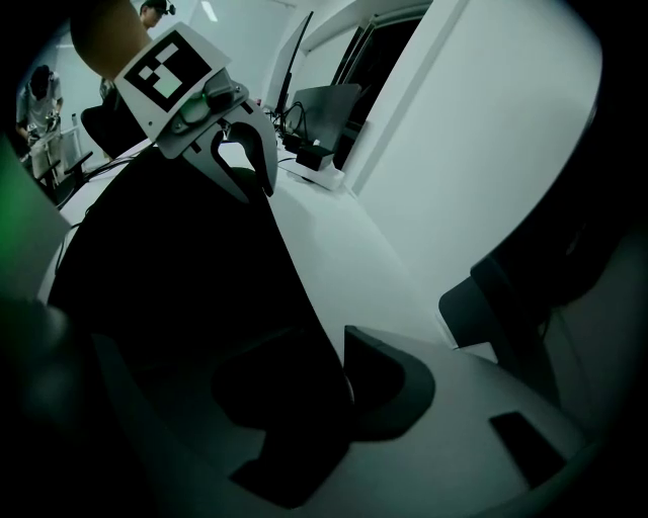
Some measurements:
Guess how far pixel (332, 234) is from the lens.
Around 22.3 centimetres.
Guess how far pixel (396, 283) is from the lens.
Around 20.2 centimetres.
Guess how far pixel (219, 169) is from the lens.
Around 13.1 centimetres.
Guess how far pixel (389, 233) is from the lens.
Around 35.6 centimetres.
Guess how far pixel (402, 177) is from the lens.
Around 32.1 centimetres.
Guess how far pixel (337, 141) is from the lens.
Around 36.9 centimetres.
